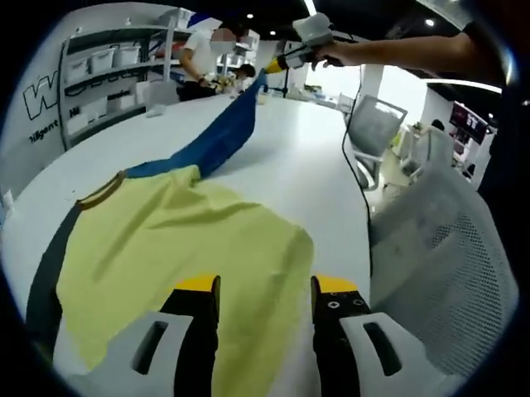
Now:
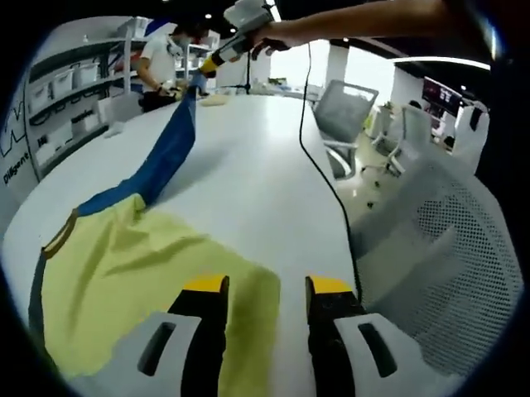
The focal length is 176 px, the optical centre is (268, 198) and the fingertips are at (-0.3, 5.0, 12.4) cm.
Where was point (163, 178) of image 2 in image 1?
[217, 159]
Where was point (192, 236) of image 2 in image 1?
[249, 202]
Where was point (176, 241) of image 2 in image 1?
[234, 205]
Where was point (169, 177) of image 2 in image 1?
[224, 159]
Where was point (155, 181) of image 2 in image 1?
[207, 161]
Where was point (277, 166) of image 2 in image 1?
[315, 165]
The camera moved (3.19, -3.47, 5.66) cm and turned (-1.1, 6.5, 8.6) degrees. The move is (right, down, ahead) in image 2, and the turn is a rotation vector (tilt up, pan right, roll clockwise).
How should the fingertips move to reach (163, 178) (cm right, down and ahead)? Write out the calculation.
In image 1: (217, 159)
Lens distortion: too large to triangulate
Estimated depth ≈ 25.8 cm
Right of the camera ≈ -17.7 cm
Down from the camera ≈ -3.4 cm
From the fingertips = (right, down, depth) − fingertips = (-17.7, -3.4, 25.8) − (-0.3, 5.0, 12.4) = (-17.4, -8.4, 13.4) cm
Is that point where the fingertips would close? no
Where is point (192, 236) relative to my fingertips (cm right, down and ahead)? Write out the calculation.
In image 1: (249, 202)
Lens distortion: too large to triangulate
Estimated depth ≈ 18.3 cm
Right of the camera ≈ -8.6 cm
Down from the camera ≈ 4.3 cm
From the fingertips = (right, down, depth) − fingertips = (-8.6, 4.3, 18.3) − (-0.3, 5.0, 12.4) = (-8.3, -0.7, 5.9) cm
Is that point where the fingertips would close? no
